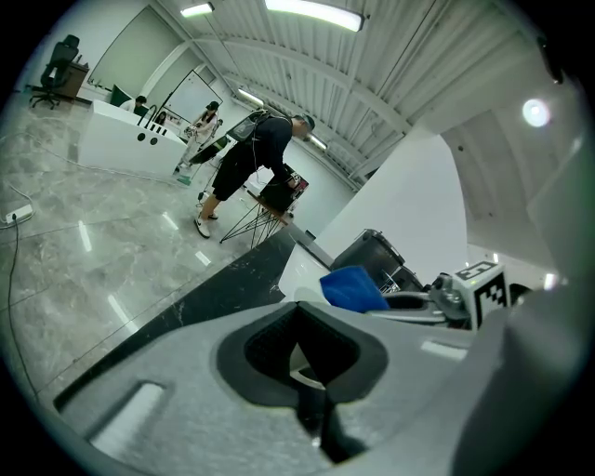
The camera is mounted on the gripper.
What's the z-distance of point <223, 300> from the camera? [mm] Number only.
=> 160
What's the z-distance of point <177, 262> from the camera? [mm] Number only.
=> 1037
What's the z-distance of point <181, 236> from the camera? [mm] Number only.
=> 1288
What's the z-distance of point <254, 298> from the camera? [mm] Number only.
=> 202
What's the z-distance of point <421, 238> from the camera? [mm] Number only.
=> 1913
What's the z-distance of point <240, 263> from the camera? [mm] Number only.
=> 240
